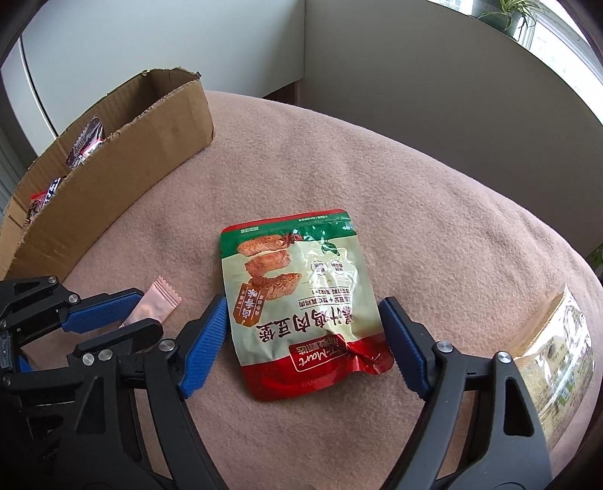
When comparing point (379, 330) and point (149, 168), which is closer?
point (379, 330)

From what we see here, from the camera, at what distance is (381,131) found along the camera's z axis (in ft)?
1.893

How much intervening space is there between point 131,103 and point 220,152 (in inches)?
7.06

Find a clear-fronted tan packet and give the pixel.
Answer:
(553,354)

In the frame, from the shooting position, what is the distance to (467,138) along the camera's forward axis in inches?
16.98

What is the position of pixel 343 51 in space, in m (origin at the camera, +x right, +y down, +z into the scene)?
(0.105, -0.482, 0.450)

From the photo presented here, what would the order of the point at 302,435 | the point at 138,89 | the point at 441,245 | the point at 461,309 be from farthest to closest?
1. the point at 138,89
2. the point at 441,245
3. the point at 461,309
4. the point at 302,435

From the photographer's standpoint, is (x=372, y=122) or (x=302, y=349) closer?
(x=302, y=349)

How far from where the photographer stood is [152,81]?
7.65 inches

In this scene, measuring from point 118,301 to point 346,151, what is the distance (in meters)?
0.194

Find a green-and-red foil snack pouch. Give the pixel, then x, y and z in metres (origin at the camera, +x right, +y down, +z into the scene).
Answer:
(302, 302), at (0.000, 0.029, 0.103)

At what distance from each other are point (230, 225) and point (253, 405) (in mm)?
102

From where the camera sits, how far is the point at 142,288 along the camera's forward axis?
0.120 metres

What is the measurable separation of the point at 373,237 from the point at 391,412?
0.101 m

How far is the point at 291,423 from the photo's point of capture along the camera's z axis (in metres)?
0.086

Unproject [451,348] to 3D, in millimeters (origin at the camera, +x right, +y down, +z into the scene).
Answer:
(55, 41, 66)

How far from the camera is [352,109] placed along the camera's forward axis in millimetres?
577

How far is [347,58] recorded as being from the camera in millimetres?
461

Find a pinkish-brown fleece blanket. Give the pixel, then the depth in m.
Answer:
(376, 158), 0.172 m

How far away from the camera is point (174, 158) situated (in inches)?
6.27
